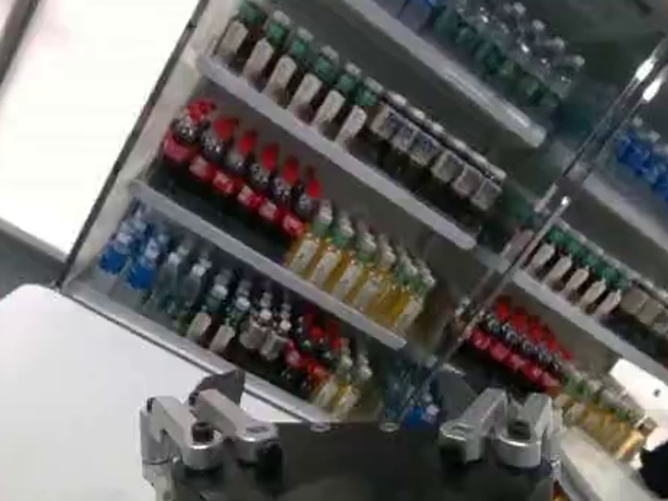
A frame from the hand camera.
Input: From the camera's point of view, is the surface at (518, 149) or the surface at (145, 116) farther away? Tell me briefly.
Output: The surface at (518, 149), I'd say.
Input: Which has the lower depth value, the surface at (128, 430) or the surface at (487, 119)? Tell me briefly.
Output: The closer one is the surface at (128, 430).
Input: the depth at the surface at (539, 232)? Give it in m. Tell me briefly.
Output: It's 1.24 meters away.
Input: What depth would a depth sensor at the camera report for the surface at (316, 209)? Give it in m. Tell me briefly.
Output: It's 1.34 meters away.
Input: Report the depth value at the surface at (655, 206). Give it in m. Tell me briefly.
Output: Estimated at 1.50 meters.
